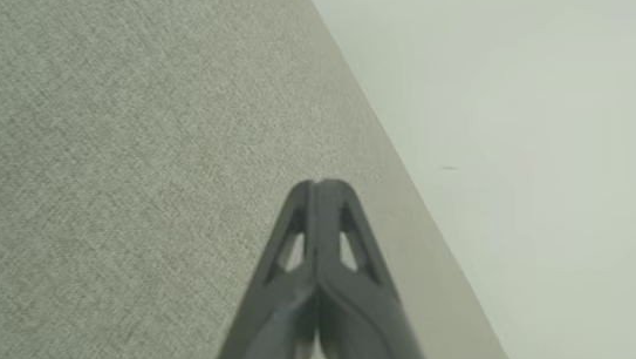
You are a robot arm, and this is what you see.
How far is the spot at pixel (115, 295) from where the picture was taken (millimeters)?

About 173mm from the camera.

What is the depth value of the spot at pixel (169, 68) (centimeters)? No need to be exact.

That's 22cm.

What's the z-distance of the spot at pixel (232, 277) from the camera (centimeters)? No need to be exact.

I'd estimate 22cm.

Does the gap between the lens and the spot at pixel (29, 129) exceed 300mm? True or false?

false

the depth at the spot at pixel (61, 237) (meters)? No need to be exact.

0.16m, roughly.

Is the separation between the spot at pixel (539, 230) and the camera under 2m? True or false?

true

